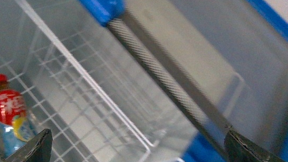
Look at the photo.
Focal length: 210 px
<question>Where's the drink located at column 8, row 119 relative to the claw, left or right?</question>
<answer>left</answer>
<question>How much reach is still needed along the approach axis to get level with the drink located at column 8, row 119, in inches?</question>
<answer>8.4 inches</answer>
